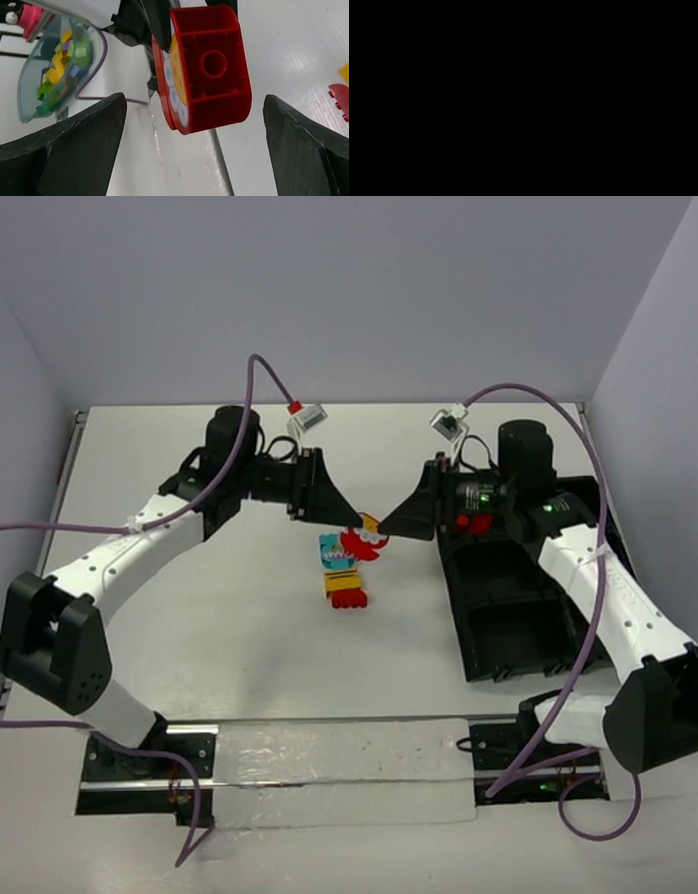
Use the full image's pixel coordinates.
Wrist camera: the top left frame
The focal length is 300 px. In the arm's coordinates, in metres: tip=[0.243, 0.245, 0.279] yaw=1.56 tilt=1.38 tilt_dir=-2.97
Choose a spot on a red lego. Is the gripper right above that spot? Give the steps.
Red lego: at (210, 67)
Where the gripper would land: (194, 99)
Error right in the image ≈ 0.017 m
Error up in the image ≈ 0.009 m
Image right, in the arm's axes = (cos(yaw), sin(yaw)) = (cos(1.56), sin(1.56)) = (0.011, 1.000)
Image up, in the arm's axes = (-sin(yaw), cos(yaw)) = (-1.000, 0.011)
Move = error right * image right + error up * image up = 0.017 * (0.011, 1.000) + 0.009 * (-1.000, 0.011) = (-0.009, 0.017) m
Target = tip + move = (0.243, 0.245) + (-0.009, 0.017) = (0.234, 0.262) m
Distance to move = sqrt((-0.009)^2 + 0.017^2) = 0.019 m
Lined up (within 0.02 m)? 0.019 < 0.02, so yes
